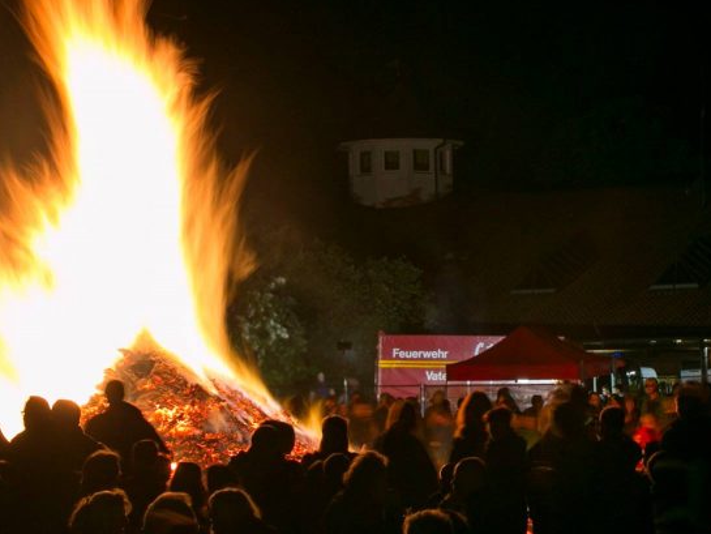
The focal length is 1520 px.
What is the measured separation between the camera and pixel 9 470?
29.1ft

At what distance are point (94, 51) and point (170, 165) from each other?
186 cm

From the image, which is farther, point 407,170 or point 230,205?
point 407,170

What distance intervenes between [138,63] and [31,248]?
299 cm

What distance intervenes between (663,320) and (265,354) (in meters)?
12.4

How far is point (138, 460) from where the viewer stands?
11.2m

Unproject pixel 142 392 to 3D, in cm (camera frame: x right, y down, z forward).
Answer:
(-245, 144, 1746)

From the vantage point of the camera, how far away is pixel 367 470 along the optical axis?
948 centimetres

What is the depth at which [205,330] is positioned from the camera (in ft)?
70.8

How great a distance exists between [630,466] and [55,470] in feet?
15.0

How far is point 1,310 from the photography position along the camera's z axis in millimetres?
19446

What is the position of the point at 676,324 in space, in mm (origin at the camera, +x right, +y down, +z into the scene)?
(9081, 1624, 42914)

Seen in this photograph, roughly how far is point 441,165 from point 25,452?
4780 centimetres

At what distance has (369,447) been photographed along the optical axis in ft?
43.0

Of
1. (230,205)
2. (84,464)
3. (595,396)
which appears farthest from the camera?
(230,205)

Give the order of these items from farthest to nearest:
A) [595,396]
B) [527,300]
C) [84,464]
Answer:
[527,300], [595,396], [84,464]

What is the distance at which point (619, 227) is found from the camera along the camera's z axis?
48.3 m

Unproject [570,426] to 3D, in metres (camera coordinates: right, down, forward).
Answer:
(1.67, 1.23, 11.76)

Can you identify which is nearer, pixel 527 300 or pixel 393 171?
pixel 527 300

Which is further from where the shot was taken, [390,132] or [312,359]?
[390,132]

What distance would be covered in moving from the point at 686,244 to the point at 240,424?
30.8m

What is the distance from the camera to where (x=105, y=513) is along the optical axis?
300 inches

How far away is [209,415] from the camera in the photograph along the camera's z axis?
56.3 ft
